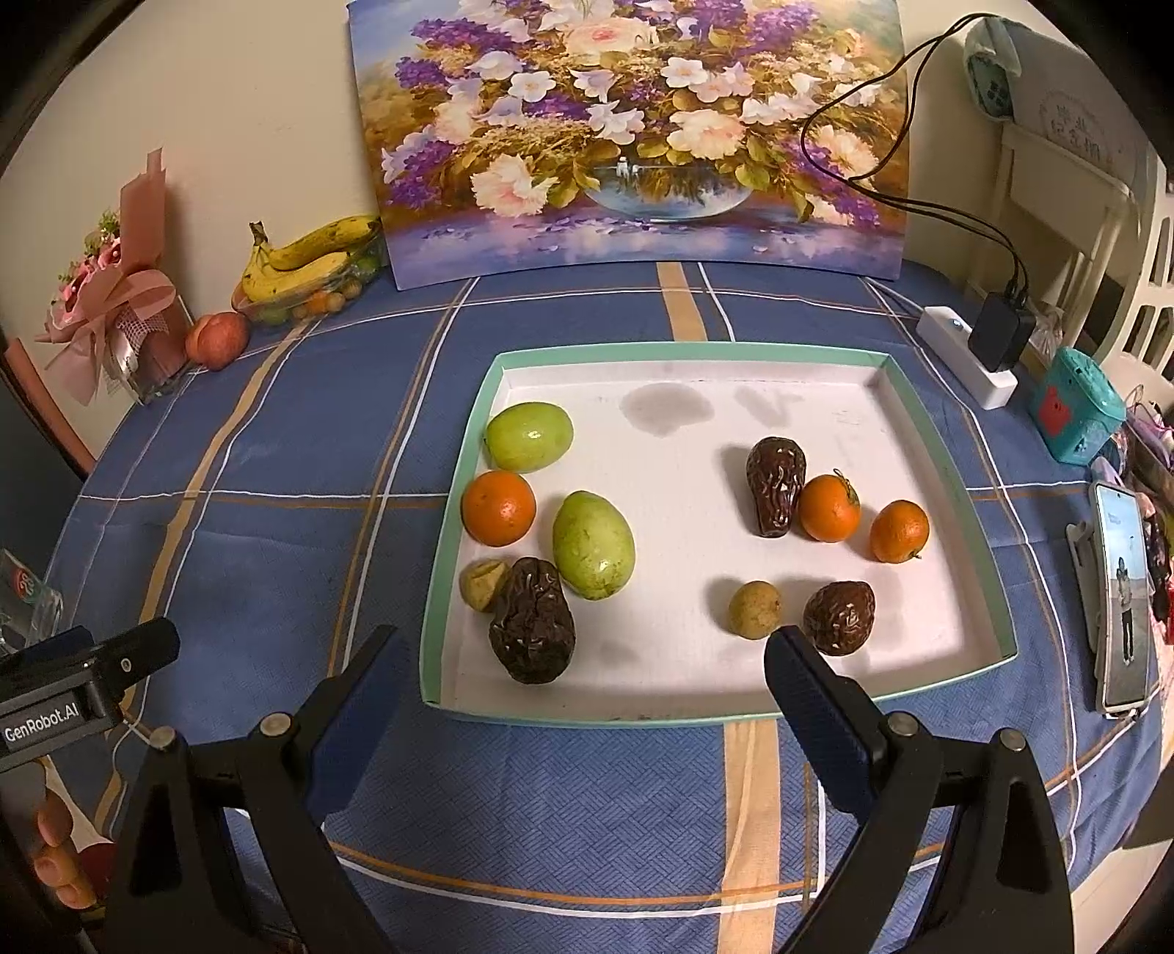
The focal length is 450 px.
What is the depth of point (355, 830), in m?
0.153
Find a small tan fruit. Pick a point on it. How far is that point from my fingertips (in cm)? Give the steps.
Where the fingertips would meet: pixel (588, 627), depth ≈ 12.9 cm
Small tan fruit: pixel (483, 583), depth ≈ 20.4 cm
Forward = object depth - fingertip depth = 20.4 - 12.9 = 7.5 cm
Right of the fingertips ≈ -4.8 cm
Down from the fingertips ≈ 0.1 cm
Total distance = √(forward² + right² + down²) = √(7.5² + (-4.8)² + 0.1²) = 8.9 cm
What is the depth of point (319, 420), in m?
0.324
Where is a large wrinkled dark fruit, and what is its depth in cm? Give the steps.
Pixel: (531, 629)
Opposite edges: (489, 634), (570, 610)
Size in pixels = √((570 - 489)² + (634 - 610)²) = 84 px
Physical size ≈ 3.6 cm
Distance = focal length · physical size / size in pixels = 450 · 3.6 / 84 = 19.3 cm
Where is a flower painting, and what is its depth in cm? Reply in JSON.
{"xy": [630, 124], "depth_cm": 31.7}
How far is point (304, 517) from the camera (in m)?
0.267
